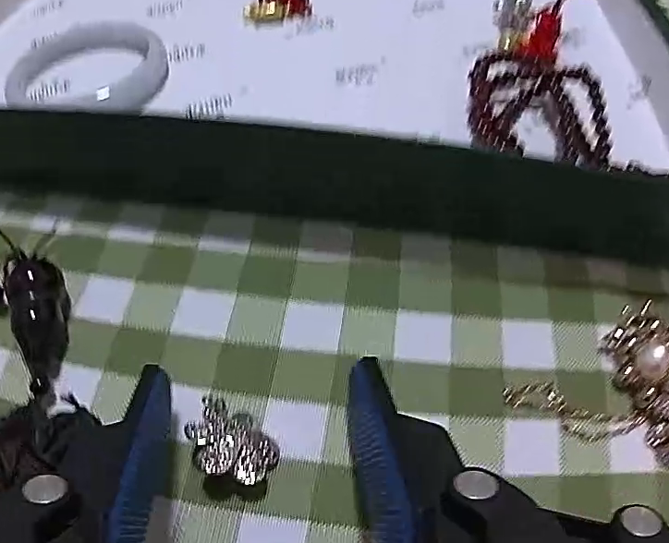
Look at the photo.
the rhinestone brooch @ x=231, y=448 depth:
0.121 meters
the spot at x=158, y=293 depth from viewpoint:
0.150 meters
the spot at x=96, y=357 distance from lens:
0.136 meters
farther object (the spot at x=662, y=168 | the spot at x=72, y=404):
the spot at x=662, y=168
which farther the spot at x=593, y=235 vs the spot at x=268, y=433:
the spot at x=593, y=235
the spot at x=278, y=484 camera depth:
0.120 meters
